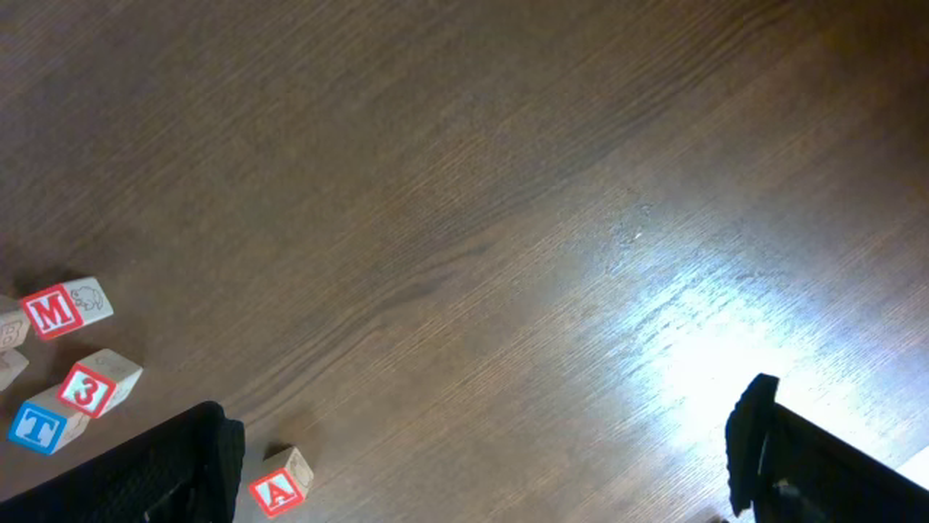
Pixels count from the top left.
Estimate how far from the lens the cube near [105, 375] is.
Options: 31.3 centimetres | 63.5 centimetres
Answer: 31.3 centimetres
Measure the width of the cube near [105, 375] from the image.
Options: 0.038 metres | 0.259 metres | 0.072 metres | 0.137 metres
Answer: 0.038 metres
